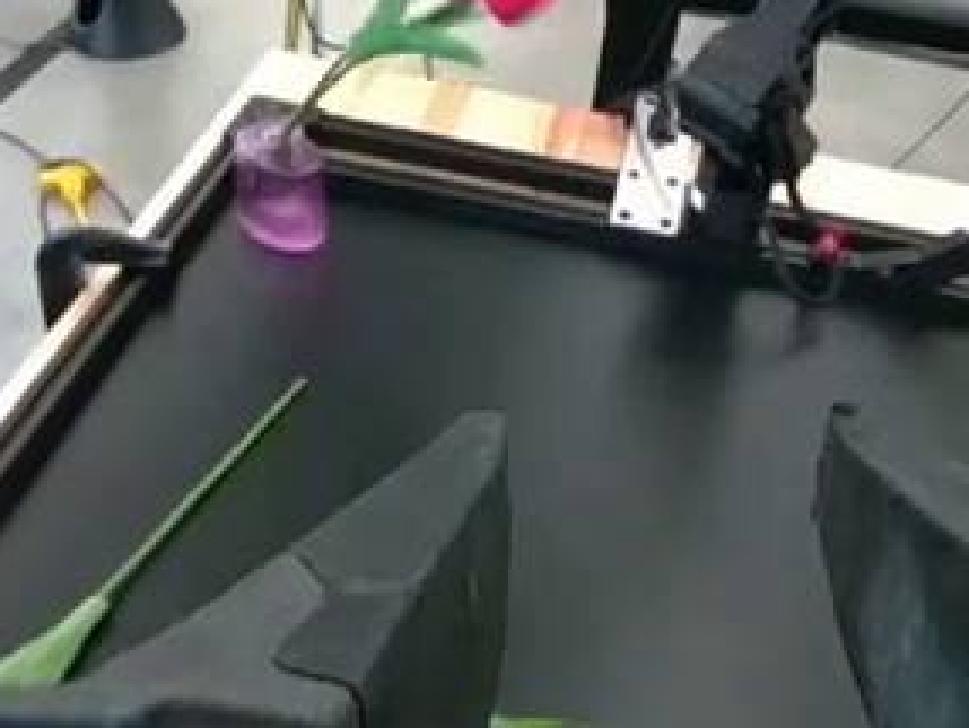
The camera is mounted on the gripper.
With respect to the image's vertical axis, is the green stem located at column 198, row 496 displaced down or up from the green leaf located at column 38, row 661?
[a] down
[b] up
b
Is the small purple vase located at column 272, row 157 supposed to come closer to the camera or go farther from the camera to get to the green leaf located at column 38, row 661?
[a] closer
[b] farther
a
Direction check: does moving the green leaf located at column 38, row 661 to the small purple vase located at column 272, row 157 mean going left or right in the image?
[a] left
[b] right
b
